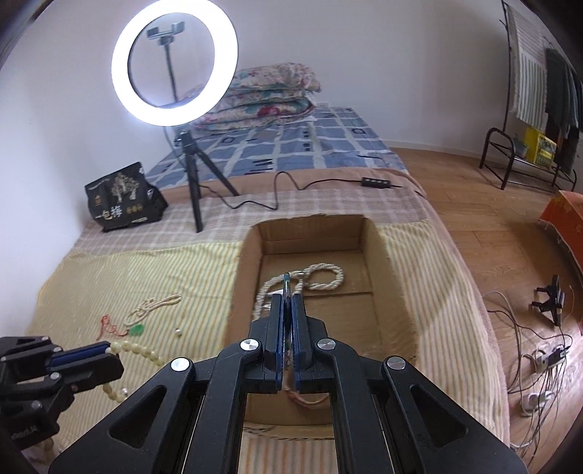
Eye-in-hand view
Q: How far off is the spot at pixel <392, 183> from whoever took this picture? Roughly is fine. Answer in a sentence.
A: The camera is 48 cm from the spot at pixel <392, 183>.
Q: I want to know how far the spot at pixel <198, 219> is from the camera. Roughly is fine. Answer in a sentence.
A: It's roughly 43 cm from the lens.
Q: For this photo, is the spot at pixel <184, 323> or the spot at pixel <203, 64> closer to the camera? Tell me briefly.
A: Looks like the spot at pixel <184, 323>.
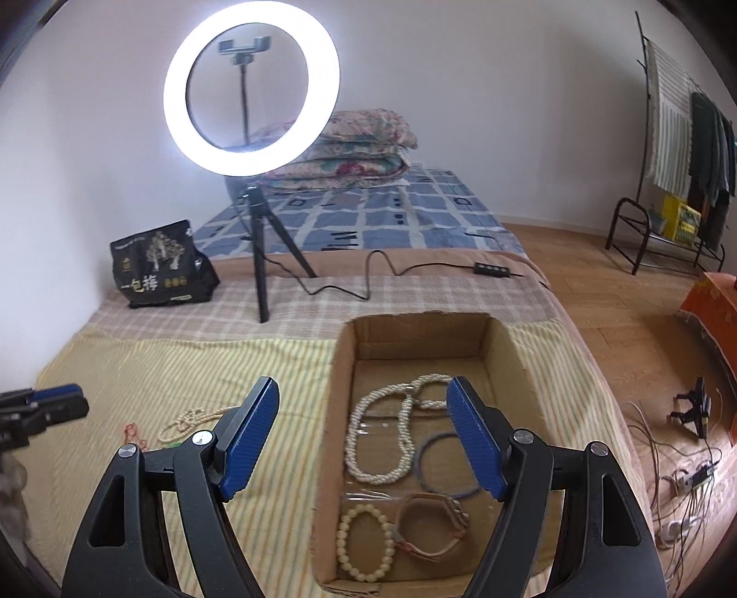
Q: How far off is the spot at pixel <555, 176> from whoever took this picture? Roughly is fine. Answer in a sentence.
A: The camera is 130 cm from the spot at pixel <555, 176>.
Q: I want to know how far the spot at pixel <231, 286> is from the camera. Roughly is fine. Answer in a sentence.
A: It's roughly 50 cm from the lens.
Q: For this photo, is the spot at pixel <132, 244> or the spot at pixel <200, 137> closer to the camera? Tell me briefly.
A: Looks like the spot at pixel <200, 137>.
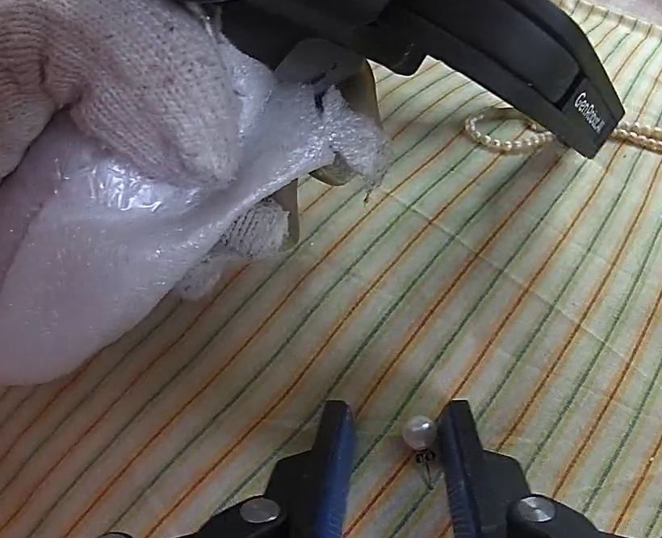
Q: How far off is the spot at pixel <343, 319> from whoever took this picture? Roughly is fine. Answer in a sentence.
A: The camera is 15 cm from the spot at pixel <343, 319>.
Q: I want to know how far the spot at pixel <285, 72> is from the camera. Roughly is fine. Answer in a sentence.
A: It's roughly 11 cm from the lens.
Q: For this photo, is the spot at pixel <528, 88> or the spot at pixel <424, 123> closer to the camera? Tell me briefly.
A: Looks like the spot at pixel <528, 88>.
